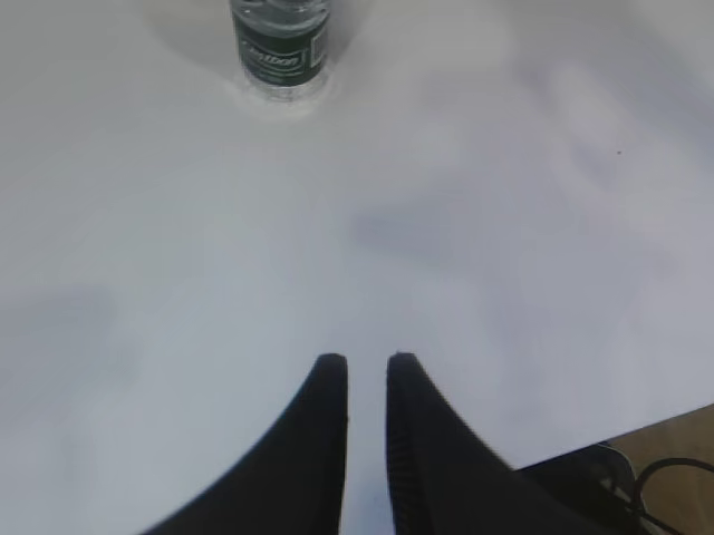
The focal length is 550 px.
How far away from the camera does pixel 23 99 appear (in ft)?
1.21

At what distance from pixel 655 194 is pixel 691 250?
0.05 metres

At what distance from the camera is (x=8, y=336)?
33.5 cm

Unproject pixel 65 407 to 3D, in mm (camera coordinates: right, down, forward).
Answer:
(-174, 94, 330)

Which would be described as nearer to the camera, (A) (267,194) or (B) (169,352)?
(B) (169,352)

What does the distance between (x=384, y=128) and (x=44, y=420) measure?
285 mm

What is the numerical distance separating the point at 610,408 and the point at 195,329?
27.3 centimetres

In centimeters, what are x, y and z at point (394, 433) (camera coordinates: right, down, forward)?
(0.7, 3.4, 10.3)

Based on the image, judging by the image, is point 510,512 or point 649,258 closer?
point 510,512

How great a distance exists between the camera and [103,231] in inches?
13.96

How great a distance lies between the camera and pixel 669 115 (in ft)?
1.37

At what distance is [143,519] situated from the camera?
320 mm

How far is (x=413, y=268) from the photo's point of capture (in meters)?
0.37

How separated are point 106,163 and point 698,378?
16.58 inches

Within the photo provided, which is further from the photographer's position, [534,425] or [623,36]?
[623,36]

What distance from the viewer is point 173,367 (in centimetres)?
34.0

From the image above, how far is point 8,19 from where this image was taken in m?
0.38
